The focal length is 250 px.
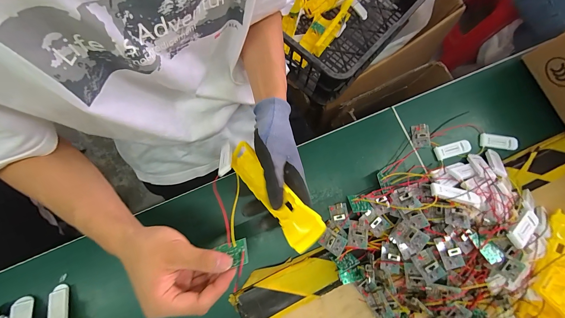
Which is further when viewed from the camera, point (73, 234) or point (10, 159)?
point (73, 234)

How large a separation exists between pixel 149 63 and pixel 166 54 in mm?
30

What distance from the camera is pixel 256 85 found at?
0.36 metres

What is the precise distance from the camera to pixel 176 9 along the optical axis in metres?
0.25

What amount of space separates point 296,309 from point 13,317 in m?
0.36

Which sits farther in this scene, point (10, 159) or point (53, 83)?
point (10, 159)

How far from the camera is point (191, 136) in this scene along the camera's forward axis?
40.0 cm

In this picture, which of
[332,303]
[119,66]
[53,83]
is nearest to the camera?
[53,83]

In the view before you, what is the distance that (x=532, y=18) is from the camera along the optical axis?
0.76m

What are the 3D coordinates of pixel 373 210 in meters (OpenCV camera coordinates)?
(0.129, 0.073, 0.348)

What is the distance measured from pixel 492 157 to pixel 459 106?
0.10 metres

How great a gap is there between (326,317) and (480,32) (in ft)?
3.92

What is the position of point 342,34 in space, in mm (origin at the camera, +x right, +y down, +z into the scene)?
(162, -338, 665)

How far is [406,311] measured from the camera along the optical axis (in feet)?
1.07

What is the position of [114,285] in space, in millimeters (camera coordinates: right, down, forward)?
(-239, 180, 348)

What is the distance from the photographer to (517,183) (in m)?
0.36

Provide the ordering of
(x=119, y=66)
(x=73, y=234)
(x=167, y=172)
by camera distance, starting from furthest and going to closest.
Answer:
(x=73, y=234)
(x=167, y=172)
(x=119, y=66)

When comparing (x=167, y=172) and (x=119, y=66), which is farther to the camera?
(x=167, y=172)

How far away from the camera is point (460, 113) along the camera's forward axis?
0.41m

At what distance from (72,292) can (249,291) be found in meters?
0.24

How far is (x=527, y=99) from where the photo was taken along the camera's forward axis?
0.41 metres

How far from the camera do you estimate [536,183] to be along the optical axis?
37.7cm

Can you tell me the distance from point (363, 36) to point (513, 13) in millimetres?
661
